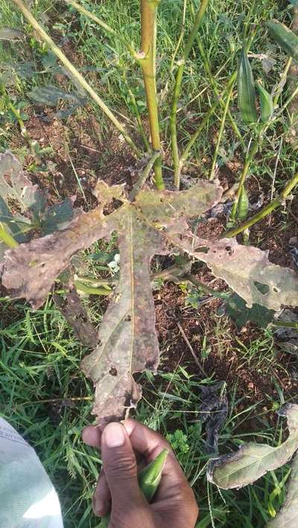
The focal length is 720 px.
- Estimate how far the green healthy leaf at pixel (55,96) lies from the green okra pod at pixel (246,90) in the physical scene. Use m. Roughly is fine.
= 0.4
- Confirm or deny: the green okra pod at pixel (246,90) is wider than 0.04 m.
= Nope.
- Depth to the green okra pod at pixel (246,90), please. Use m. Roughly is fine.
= 1.1
